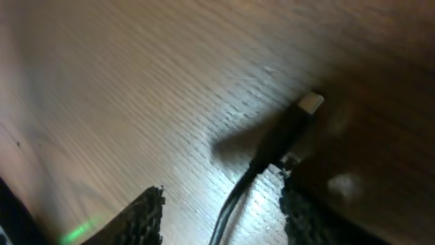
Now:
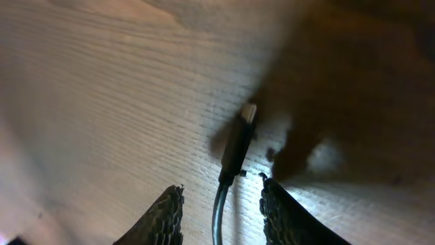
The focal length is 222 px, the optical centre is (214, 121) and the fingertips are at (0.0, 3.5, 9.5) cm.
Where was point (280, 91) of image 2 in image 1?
[350, 90]
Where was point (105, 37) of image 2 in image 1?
out of view
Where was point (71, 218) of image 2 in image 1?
[51, 154]
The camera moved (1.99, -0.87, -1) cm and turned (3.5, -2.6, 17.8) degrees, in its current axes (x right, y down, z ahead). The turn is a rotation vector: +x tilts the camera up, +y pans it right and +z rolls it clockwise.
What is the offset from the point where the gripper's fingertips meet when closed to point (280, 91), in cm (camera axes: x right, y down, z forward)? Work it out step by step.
Same point in image 1: (350, 90)
Lens distortion: small
With the camera's turn undone = (350, 90) rotated by (-3.5, 2.6, -17.8) degrees = (348, 61)
Disparity in x = 348 - 280 = 68 px
Pixels from centre = 348 - 214 = 134 px
Depth = (focal length * move right - pixels from centre * move ahead) / disparity = (222 * 1.99 - 134 * (-1)) / 68 = (441.78 - (-134)) / 68 = 575.78 / 68 = 8.5 cm
Right of the camera = (x - centre x) * depth / focal length = (280 - 214) * 8.5 / 222 = 2.5 cm
Down from the camera = (y - centre y) * depth / focal length = (91 - 121) * 8.5 / 222 = -1.1 cm
Offset = (right, down, depth) - fingertips = (2.5, -1.1, 8.5) - (0.0, 3.5, 9.5) = (2.5, -4.6, -1.0) cm
Would closing now pinch that exact spot? no
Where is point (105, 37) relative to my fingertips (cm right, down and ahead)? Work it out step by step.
Same point in image 1: out of view, so can't triangulate
Depth by eye ≈ 11.1 cm
Right of the camera ≈ -5.6 cm
Down from the camera ≈ -4.3 cm
Offset = (right, down, depth) - fingertips = (-5.6, -4.3, 11.1) - (0.0, 3.5, 9.5) = (-5.6, -7.8, 1.6) cm
Would closing now pinch that exact spot? no
